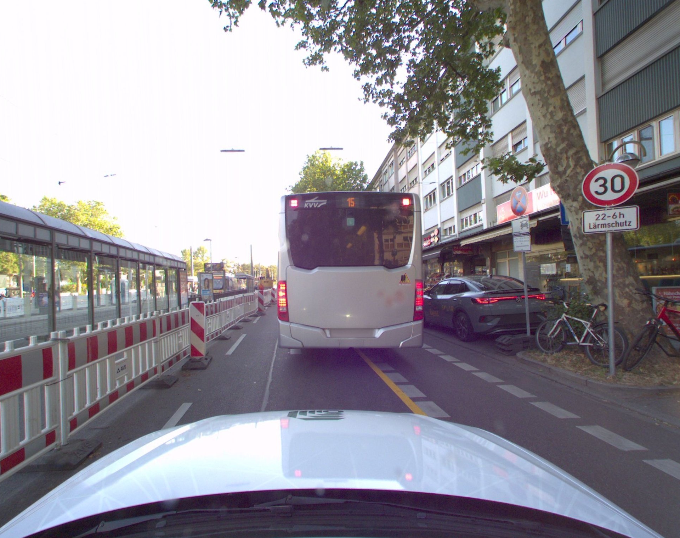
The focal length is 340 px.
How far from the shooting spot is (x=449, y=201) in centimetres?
2519

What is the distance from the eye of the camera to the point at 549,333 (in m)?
6.68

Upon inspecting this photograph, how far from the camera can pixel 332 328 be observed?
229 inches

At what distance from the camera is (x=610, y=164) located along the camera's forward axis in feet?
16.9

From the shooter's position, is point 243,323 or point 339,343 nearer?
point 339,343

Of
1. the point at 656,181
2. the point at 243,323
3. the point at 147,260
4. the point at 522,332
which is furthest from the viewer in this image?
the point at 243,323

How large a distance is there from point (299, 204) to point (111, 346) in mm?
3505

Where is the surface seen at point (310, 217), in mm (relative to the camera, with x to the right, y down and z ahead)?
(-521, -861, 5849)

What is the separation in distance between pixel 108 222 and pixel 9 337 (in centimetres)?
7361

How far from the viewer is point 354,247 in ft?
19.3

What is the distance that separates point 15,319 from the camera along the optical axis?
233 cm

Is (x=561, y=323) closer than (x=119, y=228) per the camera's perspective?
Yes

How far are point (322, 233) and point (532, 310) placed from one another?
17.3 feet

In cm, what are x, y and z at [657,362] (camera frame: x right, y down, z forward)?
(465, 137, 546)

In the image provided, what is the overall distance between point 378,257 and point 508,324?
4.00 m

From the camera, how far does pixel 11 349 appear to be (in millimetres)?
2379

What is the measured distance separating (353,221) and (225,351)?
160 inches

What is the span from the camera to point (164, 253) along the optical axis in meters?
13.8

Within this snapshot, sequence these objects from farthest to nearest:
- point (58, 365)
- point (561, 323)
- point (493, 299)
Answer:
1. point (493, 299)
2. point (561, 323)
3. point (58, 365)

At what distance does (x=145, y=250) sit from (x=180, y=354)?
720 cm

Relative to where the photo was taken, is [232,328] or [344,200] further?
[232,328]

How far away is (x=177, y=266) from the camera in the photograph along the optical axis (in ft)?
47.7

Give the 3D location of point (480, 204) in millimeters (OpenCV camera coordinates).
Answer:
(7934, -3606, 20565)
